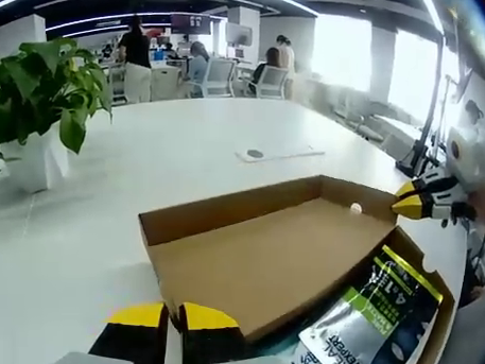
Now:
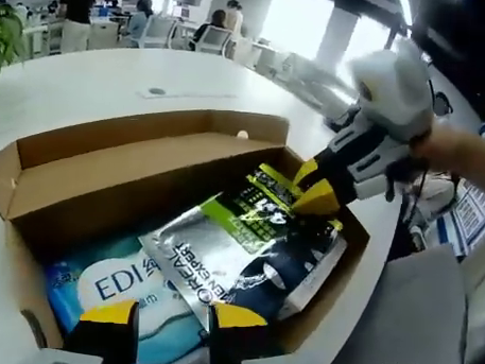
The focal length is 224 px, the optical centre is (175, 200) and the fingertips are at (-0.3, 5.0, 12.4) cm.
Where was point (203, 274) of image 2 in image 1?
[350, 359]
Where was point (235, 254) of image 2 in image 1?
[372, 338]
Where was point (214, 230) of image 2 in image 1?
[358, 320]
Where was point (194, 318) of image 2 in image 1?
out of view
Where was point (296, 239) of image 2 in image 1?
[412, 315]
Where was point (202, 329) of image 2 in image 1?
out of view
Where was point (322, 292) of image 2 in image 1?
[422, 356]
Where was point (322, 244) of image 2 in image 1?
[428, 316]
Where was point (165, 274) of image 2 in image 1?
out of view
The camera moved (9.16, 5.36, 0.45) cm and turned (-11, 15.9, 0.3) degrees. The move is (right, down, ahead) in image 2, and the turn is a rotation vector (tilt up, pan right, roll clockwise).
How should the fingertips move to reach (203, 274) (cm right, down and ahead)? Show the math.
In image 1: (350, 359)
Lens distortion: too large to triangulate
Depth by eye ~ 16.6 cm
Right of the camera ~ 2.2 cm
Down from the camera ~ 5.7 cm
Offset = (right, down, depth) - fingertips = (2.2, 5.7, 16.6) - (-0.3, 5.0, 12.4) = (2.5, 0.7, 4.2) cm
Between the fingers? no
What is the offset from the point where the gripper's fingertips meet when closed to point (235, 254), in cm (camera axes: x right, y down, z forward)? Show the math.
In image 1: (372, 338)
Lens distortion: too large to triangulate
Depth by eye ~ 17.2 cm
Right of the camera ~ 4.8 cm
Down from the camera ~ 4.3 cm
Offset = (right, down, depth) - fingertips = (4.8, 4.3, 17.2) - (-0.3, 5.0, 12.4) = (5.1, -0.7, 4.8) cm
Between the fingers? no
